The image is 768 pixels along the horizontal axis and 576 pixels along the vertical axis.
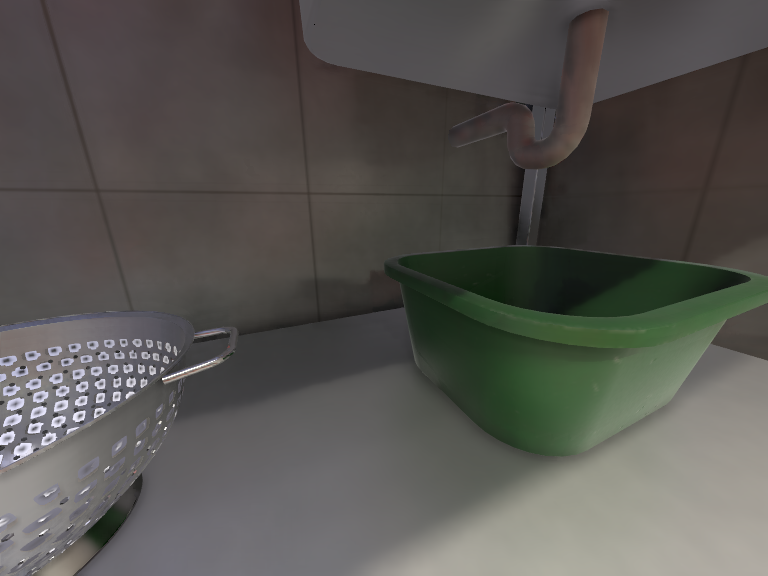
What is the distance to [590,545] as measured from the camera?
0.598ft

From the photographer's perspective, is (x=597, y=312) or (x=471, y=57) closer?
(x=471, y=57)

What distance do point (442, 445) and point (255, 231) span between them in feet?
1.46

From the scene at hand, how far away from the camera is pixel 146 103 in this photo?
15.29 inches

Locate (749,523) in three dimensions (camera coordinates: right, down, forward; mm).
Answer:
(263, 169, 194)

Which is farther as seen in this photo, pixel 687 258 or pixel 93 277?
pixel 687 258

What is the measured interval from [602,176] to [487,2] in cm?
52.7

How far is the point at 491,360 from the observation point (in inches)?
9.14

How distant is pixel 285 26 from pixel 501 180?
54.1 cm

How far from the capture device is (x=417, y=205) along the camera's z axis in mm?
606

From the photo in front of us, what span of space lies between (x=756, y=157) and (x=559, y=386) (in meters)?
0.57

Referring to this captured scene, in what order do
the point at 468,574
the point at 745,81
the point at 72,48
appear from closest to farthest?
1. the point at 468,574
2. the point at 72,48
3. the point at 745,81

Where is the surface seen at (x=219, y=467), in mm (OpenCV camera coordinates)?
(-147, 160, 241)

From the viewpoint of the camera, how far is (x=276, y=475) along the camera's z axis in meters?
0.23

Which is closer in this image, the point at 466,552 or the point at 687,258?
the point at 466,552

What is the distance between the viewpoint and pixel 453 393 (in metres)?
0.31

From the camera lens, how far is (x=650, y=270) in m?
0.37

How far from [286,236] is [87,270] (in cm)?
29.1

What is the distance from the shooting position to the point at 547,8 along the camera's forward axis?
0.894ft

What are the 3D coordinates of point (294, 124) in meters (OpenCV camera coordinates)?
(-0.156, -0.285, 0.470)

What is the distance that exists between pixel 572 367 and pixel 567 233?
63.6cm

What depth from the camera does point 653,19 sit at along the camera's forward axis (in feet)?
0.95

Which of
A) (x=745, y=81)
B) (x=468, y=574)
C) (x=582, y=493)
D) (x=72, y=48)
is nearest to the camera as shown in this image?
(x=468, y=574)
